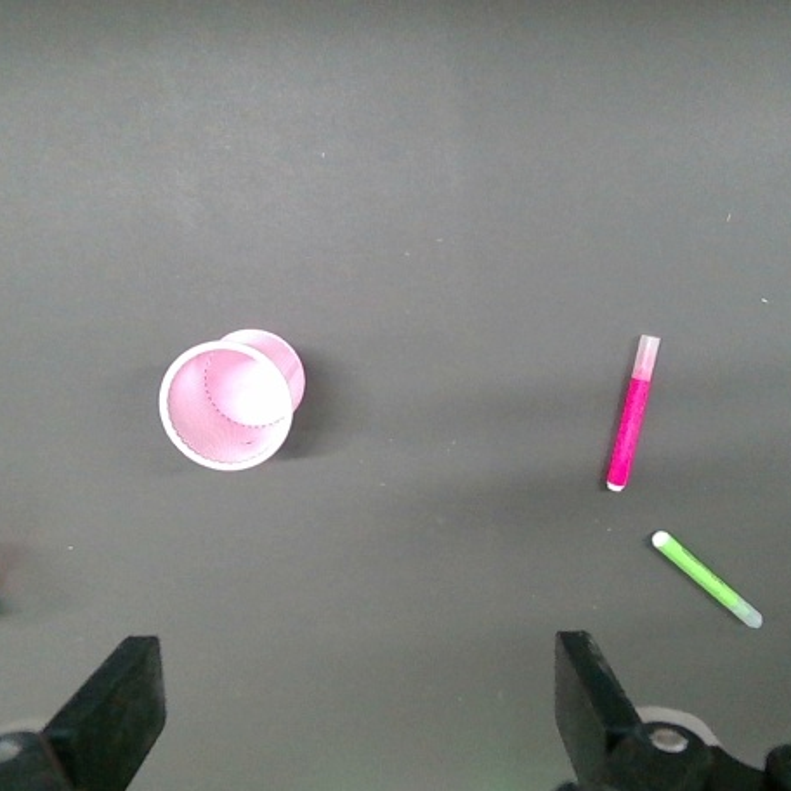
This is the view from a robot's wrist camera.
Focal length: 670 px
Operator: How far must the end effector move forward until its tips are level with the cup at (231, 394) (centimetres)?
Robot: 38.6 cm.
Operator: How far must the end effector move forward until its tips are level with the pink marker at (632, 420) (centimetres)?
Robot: 39.4 cm.
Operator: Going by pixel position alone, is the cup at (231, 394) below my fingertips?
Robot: No.
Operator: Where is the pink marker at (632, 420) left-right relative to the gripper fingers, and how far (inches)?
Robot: 7.8 in right.
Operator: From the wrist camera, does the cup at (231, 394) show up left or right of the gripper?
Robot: Left.
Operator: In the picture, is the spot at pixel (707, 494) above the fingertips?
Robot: Yes.
